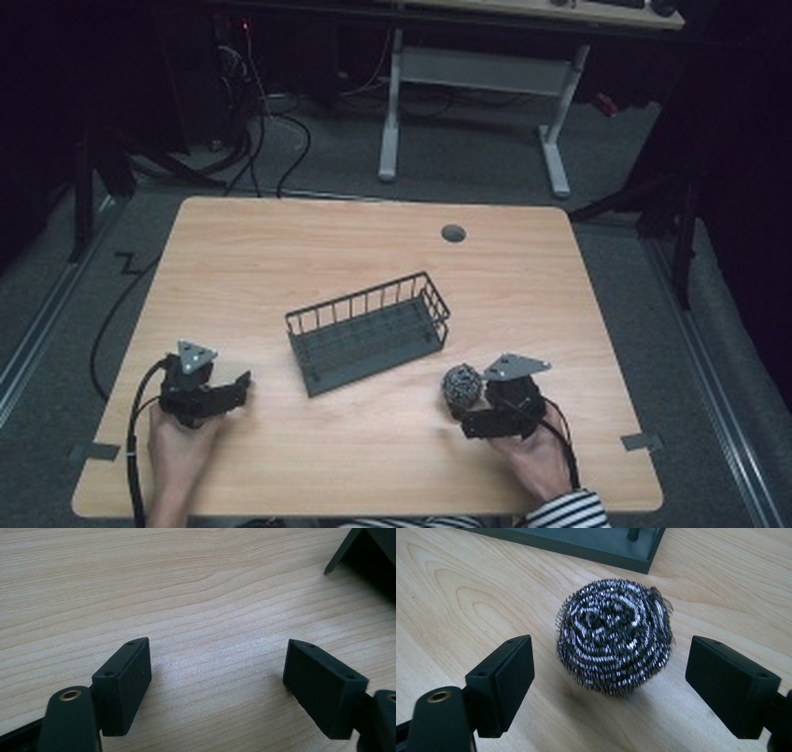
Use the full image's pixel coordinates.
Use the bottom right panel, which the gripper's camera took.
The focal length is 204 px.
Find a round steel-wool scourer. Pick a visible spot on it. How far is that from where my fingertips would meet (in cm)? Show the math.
Where the fingertips would meet: pixel (609, 651), depth ≈ 11.2 cm
Round steel-wool scourer: pixel (614, 636), depth ≈ 9.5 cm
Ahead = object depth - fingertip depth = 9.5 - 11.2 = -1.7 cm
Right of the fingertips ≈ 0.1 cm
Down from the fingertips ≈ -0.8 cm
Straight-line distance = √(ahead² + right² + down²) = √((-1.7)² + 0.1² + (-0.8)²) = 1.9 cm
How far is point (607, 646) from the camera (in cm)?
9.5
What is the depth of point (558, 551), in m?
0.177
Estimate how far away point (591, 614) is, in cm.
9.9
